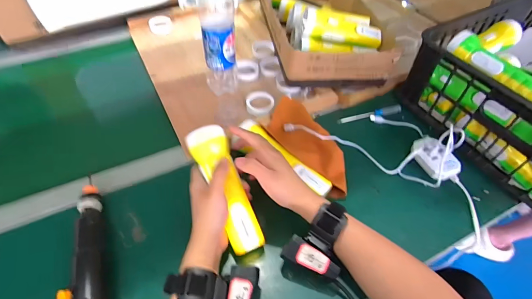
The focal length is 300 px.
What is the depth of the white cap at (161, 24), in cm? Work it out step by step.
Opposite edges: (148, 25), (172, 25)
True span ≈ 6.2 cm
Span in pixels = 172 - 148 = 24 px
Distance = focal length × true span / span in pixels = 300 × 6.2 / 24 = 77.5 cm
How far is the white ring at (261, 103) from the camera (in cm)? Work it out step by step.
Opposite edges: (245, 103), (274, 103)
True span ≈ 5.6 cm
Span in pixels = 274 - 245 = 29 px
Distance = focal length × true span / span in pixels = 300 × 5.6 / 29 = 57.9 cm
